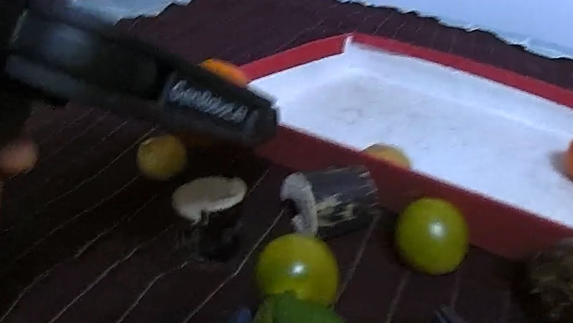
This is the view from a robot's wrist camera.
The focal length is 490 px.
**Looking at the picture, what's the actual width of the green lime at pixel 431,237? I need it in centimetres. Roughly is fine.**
3cm

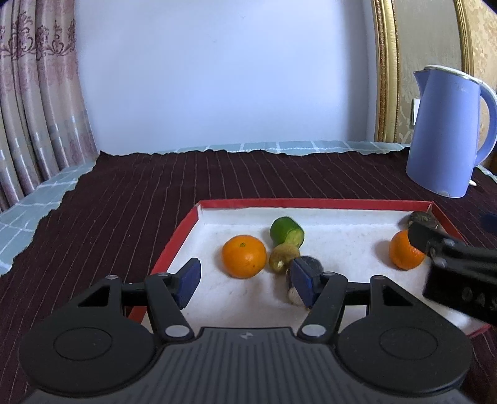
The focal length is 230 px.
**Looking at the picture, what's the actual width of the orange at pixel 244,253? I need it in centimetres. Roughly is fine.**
4cm

